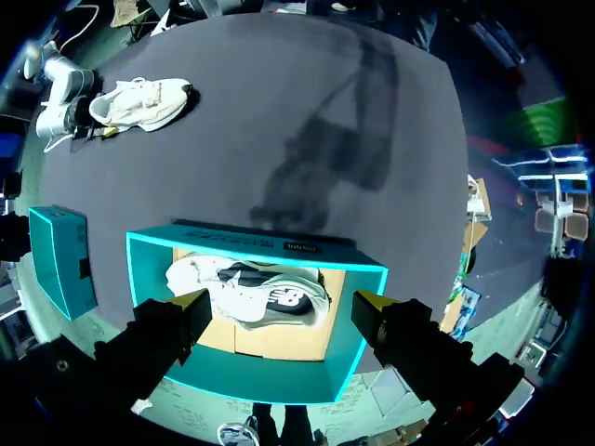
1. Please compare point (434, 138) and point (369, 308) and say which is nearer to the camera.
point (369, 308)
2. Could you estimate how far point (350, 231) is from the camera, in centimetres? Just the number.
36.6
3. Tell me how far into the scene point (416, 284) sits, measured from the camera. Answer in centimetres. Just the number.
38.6
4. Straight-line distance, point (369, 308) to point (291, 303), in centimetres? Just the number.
25.3
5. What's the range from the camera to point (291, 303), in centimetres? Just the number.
31.8
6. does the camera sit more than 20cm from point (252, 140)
yes
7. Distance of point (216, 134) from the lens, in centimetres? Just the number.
33.9
